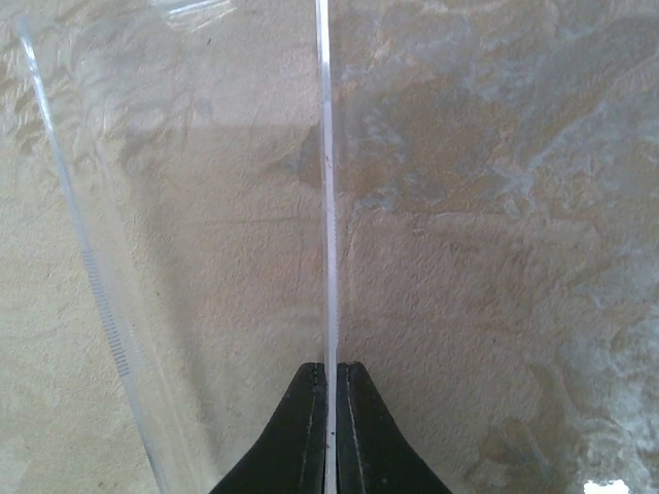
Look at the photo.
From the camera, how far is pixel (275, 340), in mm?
About 104 mm.
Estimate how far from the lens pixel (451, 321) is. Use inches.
About 3.6 in.
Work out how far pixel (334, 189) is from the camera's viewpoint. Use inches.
Estimated at 4.0 in.
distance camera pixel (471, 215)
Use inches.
Estimated at 3.6 in.
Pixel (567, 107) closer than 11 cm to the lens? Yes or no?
Yes.
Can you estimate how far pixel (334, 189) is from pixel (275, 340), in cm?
Just about 4.1 cm.
